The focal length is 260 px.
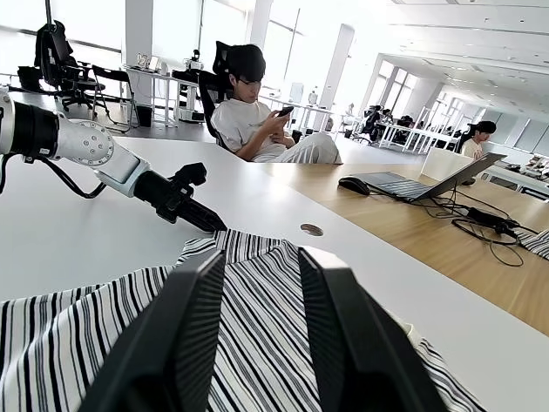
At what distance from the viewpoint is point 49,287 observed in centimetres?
26.3

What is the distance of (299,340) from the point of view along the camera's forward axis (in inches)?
10.26

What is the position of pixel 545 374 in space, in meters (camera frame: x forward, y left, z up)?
(0.281, -0.309, -0.192)

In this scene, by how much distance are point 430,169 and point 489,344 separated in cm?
114.1

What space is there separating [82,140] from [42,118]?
4.3cm

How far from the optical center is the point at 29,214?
364 millimetres

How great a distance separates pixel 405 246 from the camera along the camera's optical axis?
20.63 inches

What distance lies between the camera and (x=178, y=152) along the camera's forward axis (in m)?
0.736

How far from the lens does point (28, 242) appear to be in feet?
1.040

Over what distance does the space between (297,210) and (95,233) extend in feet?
1.162

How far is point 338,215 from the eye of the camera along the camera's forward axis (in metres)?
0.575

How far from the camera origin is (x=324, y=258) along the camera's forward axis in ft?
0.281

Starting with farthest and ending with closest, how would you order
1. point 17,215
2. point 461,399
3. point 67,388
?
point 17,215 → point 461,399 → point 67,388

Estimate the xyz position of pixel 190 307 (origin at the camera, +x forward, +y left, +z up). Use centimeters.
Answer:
(6.3, 2.1, -2.5)

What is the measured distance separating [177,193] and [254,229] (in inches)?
5.31

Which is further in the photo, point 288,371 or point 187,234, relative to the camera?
point 187,234

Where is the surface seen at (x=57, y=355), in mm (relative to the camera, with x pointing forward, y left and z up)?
(193, 168, -115)

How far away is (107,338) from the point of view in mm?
218

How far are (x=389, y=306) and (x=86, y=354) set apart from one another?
0.331 metres

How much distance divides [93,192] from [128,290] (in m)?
0.249

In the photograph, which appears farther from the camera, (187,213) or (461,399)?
(187,213)

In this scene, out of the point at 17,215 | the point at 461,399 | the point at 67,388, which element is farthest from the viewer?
the point at 17,215

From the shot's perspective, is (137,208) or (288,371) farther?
(137,208)
